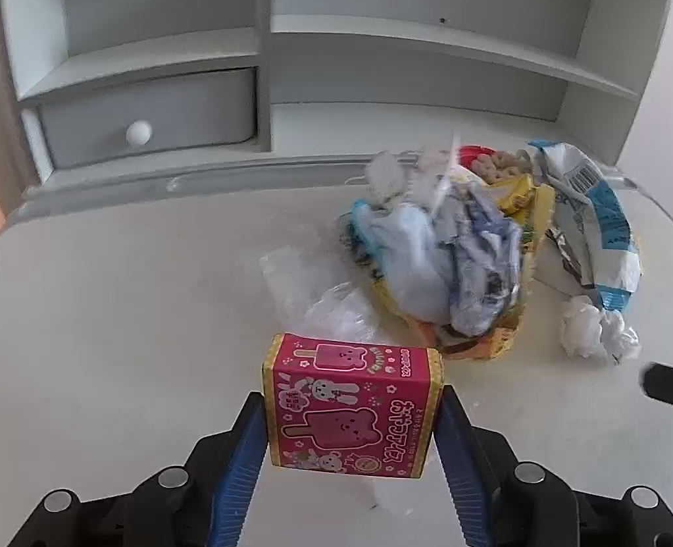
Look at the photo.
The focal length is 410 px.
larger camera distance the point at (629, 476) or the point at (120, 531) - The point at (629, 476).
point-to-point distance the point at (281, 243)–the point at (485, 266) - 15 centimeters.
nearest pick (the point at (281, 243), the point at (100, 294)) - The point at (100, 294).
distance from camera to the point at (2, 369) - 19 centimeters.
